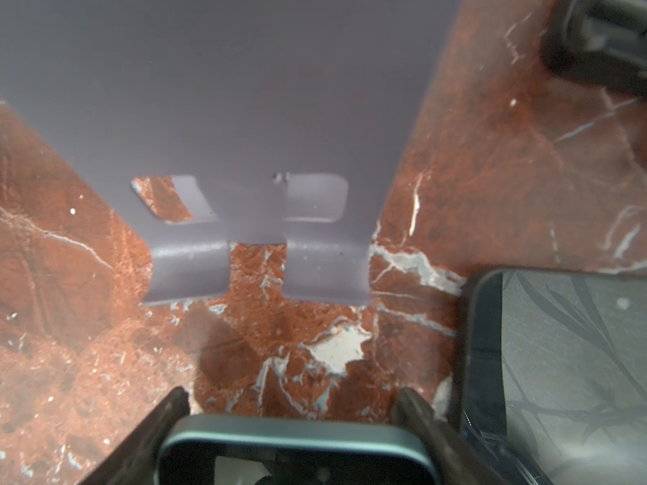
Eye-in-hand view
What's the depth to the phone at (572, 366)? 3.4 inches
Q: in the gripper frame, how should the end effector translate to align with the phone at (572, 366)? 3.6 inches right / 0.7 inches up
